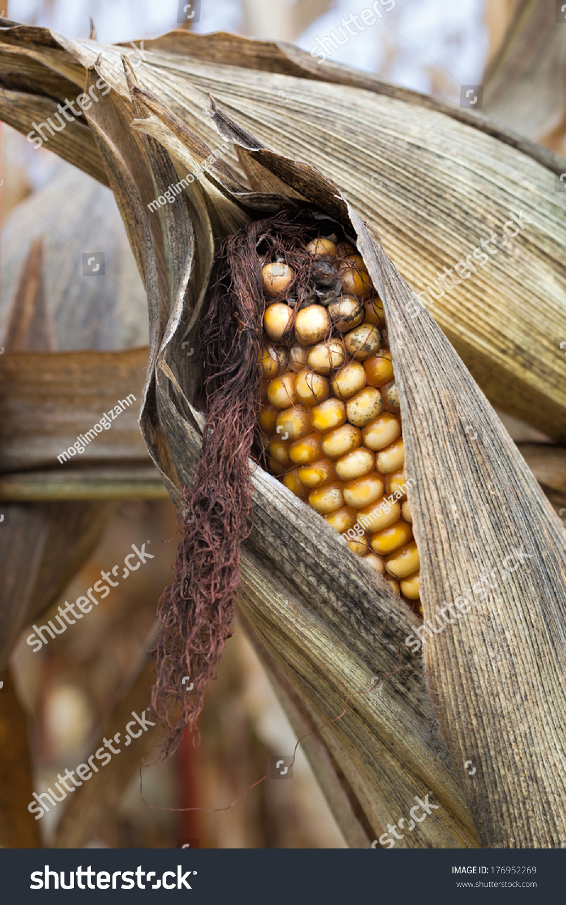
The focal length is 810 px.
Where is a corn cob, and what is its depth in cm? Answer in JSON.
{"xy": [336, 405], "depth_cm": 18.6}
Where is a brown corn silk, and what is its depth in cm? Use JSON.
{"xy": [218, 474], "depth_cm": 17.7}
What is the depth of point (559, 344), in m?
0.245
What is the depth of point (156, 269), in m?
0.206
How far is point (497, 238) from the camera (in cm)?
23.8
